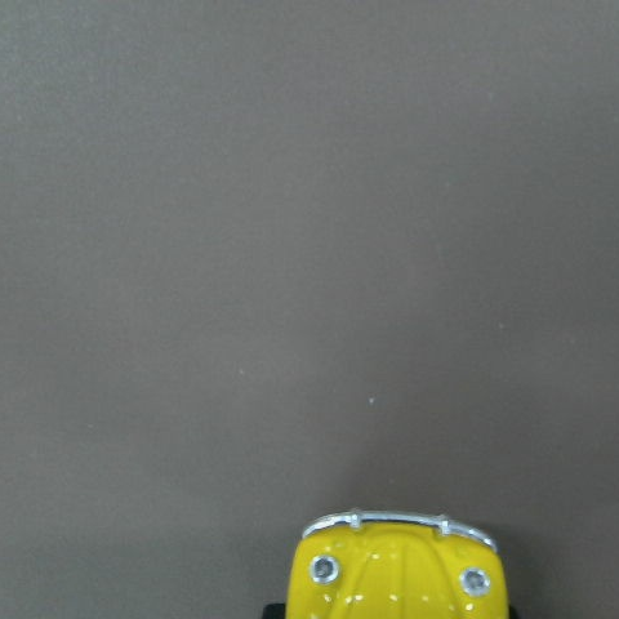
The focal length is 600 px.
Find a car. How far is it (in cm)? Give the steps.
Pixel: (364, 564)
Opposite edges: (293, 564), (501, 564)
Apparent size = 501 - 293 = 208 px
Physical size: about 4.5 cm
Distance from the camera = focal length * physical size / apparent size = 600 * 4.5 / 208 = 13.0 cm
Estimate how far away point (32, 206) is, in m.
0.159
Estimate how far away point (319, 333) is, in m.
0.159
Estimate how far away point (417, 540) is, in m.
0.129
